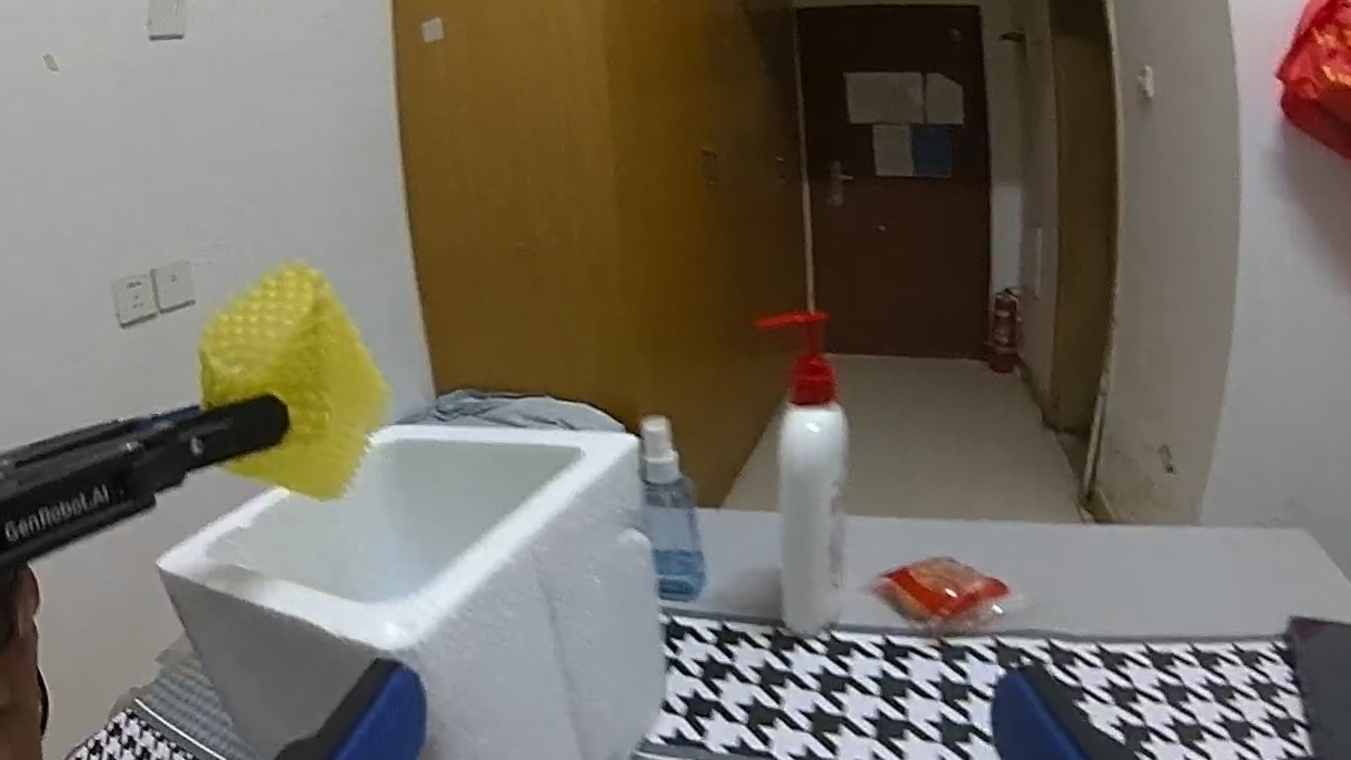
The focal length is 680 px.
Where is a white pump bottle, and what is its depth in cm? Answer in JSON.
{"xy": [811, 515], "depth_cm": 39.4}
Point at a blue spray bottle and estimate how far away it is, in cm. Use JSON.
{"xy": [669, 532], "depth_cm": 46.9}
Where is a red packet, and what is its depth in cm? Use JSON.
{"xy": [944, 588], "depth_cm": 42.2}
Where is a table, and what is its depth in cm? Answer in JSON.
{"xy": [1094, 571], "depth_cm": 45.4}
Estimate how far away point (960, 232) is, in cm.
345.8
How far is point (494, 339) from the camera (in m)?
1.606
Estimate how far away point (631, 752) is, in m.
0.332
